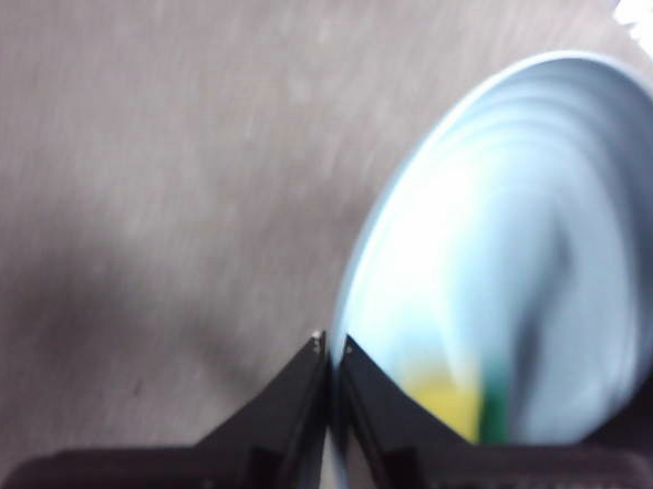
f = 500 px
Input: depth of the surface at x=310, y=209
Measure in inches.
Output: 16.3 inches
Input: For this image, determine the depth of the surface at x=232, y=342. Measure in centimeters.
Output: 32.5 centimeters
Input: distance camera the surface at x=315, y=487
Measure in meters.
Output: 0.109 meters
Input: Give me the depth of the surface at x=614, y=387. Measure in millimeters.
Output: 197 millimeters
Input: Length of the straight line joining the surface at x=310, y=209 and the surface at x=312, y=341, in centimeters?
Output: 29.5 centimeters
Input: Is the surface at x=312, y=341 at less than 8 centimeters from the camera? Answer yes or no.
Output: no
